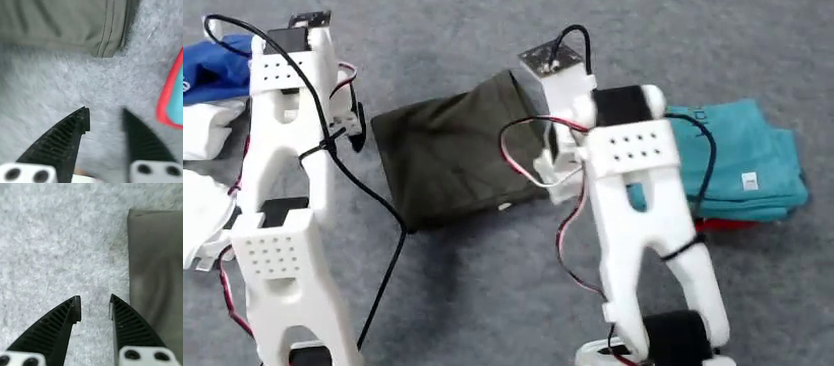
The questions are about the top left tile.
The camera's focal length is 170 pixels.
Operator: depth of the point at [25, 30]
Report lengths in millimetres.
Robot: Looks like 192 millimetres.
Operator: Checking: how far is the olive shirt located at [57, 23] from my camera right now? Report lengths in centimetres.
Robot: Close to 18.6 centimetres.
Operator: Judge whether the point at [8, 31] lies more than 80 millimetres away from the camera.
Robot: Yes
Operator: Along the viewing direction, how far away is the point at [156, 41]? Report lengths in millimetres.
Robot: Estimated at 185 millimetres.
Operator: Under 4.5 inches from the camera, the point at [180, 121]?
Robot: No
